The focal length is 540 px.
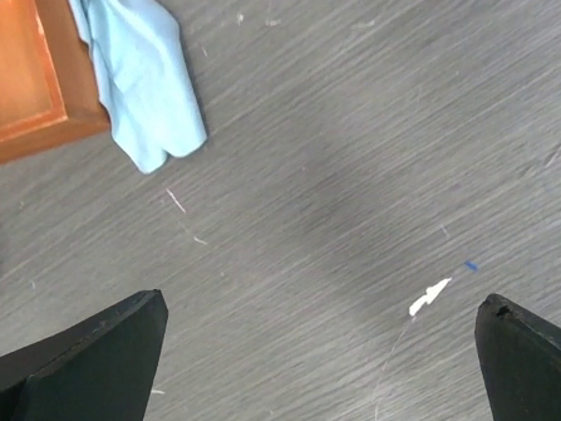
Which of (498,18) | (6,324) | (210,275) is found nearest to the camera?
(498,18)

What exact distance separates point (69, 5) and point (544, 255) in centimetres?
27.8

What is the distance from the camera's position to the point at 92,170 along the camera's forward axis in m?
0.322

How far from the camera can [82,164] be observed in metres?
0.323

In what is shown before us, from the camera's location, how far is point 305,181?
0.294 m

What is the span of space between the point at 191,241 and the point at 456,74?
168mm

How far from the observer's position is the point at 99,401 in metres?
0.110

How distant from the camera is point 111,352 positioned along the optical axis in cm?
11.6

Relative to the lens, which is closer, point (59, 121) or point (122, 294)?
point (59, 121)

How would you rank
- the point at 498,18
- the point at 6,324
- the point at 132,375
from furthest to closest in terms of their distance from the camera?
1. the point at 6,324
2. the point at 498,18
3. the point at 132,375

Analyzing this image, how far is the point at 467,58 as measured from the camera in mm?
271

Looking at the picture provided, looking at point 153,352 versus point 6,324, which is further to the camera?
point 6,324

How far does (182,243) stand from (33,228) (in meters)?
0.094

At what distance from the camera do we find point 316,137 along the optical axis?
291 millimetres

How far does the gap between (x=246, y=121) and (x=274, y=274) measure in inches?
3.34

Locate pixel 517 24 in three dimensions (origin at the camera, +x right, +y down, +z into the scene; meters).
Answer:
(0.118, -0.092, 0.265)

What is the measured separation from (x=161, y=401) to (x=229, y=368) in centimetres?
4.8

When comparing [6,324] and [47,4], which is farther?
[6,324]

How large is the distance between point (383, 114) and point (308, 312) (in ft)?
0.373

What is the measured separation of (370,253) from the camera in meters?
0.288

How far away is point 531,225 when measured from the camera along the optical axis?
26.8 centimetres

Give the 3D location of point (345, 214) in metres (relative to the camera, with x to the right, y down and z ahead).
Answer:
(0.035, 0.002, 0.290)

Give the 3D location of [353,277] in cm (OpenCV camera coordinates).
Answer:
(4.0, 3.6, 29.1)
